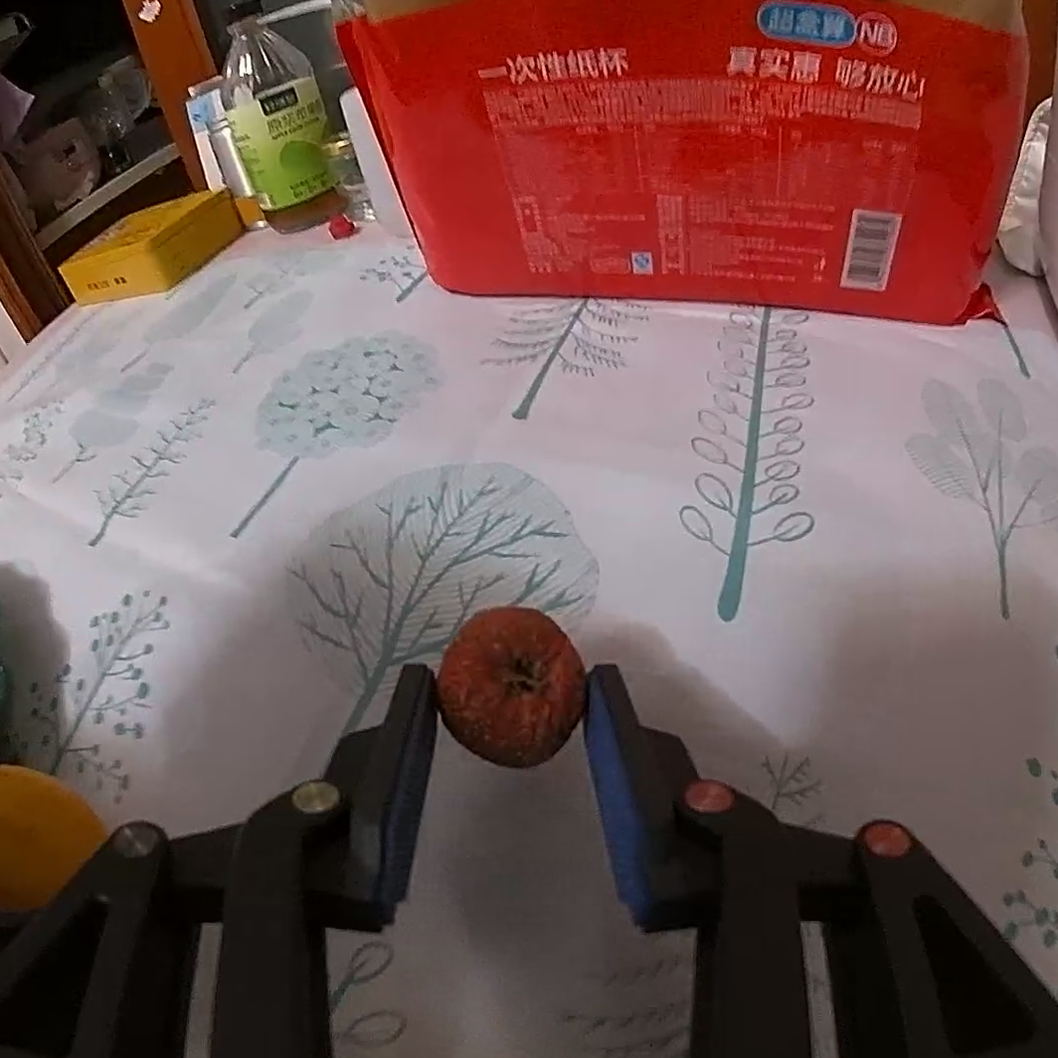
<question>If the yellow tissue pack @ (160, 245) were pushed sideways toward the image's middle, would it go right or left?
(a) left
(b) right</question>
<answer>(b)</answer>
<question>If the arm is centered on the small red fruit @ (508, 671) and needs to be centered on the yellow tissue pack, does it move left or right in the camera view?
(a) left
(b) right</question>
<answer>(a)</answer>
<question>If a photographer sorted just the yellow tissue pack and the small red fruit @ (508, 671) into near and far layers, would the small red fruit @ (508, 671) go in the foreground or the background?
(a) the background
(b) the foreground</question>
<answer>(b)</answer>
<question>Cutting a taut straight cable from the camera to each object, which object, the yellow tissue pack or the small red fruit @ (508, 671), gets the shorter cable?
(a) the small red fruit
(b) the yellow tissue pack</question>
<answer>(a)</answer>
